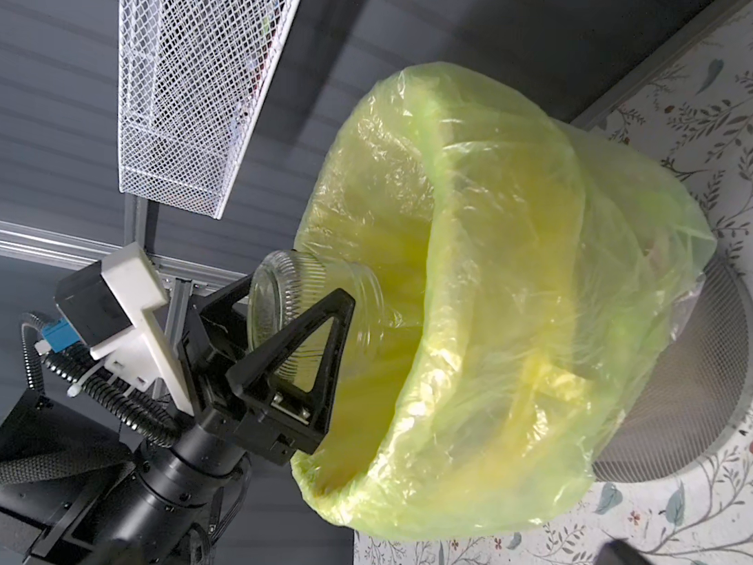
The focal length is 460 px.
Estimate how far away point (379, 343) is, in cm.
40.5
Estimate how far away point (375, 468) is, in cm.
22.1
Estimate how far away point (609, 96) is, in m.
0.493
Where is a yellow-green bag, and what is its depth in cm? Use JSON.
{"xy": [530, 239], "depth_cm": 19.7}
